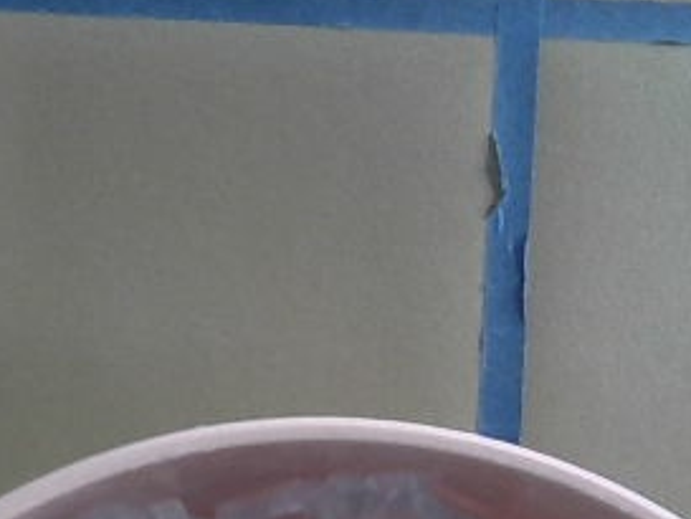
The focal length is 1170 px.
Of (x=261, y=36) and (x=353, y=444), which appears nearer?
(x=353, y=444)

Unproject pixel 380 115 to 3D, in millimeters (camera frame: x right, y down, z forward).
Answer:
(8, -34, 282)

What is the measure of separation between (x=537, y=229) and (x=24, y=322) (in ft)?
0.400

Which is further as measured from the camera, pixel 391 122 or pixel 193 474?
pixel 391 122

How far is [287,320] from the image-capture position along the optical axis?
273 millimetres

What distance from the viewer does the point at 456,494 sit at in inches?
7.90

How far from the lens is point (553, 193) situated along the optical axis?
0.938 ft

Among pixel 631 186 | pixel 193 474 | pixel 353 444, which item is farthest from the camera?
pixel 631 186

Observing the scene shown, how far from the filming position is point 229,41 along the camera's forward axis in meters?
0.279

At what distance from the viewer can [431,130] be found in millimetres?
284

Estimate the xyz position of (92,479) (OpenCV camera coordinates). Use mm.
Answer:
(-37, 32, 165)

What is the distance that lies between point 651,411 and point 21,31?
0.564ft

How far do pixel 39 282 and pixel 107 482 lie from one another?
0.108 meters

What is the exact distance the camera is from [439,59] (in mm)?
286

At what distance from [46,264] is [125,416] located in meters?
0.040

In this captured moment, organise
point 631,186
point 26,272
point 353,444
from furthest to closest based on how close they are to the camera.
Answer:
point 631,186
point 26,272
point 353,444

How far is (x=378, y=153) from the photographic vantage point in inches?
11.07

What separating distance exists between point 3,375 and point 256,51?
96 millimetres

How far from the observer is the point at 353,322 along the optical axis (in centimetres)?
27.6

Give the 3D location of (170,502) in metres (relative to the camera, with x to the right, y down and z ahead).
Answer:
(-0.031, 0.044, 0.206)

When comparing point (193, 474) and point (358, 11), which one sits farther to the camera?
point (358, 11)

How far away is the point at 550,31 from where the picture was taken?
290 millimetres

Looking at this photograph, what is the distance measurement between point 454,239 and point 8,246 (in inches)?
4.10
